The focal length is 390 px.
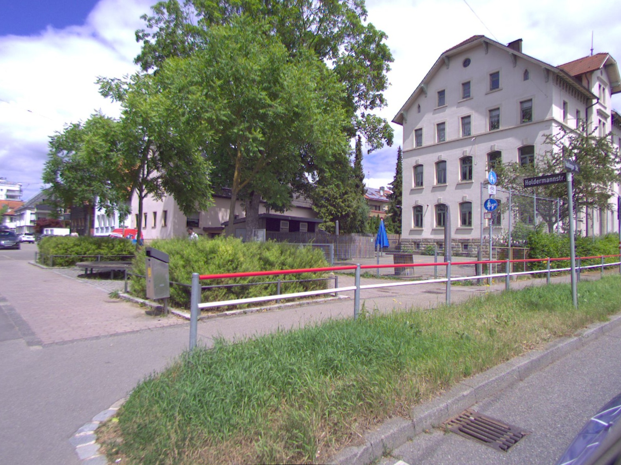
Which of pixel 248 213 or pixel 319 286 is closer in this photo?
pixel 319 286

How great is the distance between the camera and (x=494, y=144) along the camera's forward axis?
3135 cm

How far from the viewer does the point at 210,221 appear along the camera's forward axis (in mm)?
31232

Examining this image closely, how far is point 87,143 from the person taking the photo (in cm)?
1028

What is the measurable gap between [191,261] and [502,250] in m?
13.6

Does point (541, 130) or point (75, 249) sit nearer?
point (75, 249)

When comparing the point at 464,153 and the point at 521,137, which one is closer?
the point at 521,137

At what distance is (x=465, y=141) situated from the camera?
3331 cm

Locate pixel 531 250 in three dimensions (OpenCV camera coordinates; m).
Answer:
(8.57, 0.65, 15.35)

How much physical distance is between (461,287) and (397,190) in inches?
1526

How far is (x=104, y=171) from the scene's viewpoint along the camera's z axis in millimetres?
12963

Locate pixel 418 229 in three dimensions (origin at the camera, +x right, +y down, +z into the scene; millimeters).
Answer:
(10129, -284, 36590)

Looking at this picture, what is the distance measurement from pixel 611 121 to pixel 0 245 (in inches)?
2112

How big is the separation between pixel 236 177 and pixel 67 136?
8.01m

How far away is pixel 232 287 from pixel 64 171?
1237 centimetres

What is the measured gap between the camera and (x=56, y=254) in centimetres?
1523

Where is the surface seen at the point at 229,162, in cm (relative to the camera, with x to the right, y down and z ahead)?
(-459, -381, 2159)

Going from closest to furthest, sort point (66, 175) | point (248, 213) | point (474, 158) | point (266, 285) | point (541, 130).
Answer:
point (266, 285), point (66, 175), point (248, 213), point (541, 130), point (474, 158)

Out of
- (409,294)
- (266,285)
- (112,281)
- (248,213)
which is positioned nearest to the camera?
(266,285)

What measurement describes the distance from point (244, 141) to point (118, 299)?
14.8 ft

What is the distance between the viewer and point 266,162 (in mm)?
8997

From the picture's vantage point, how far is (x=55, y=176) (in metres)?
16.3

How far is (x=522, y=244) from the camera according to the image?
1542cm
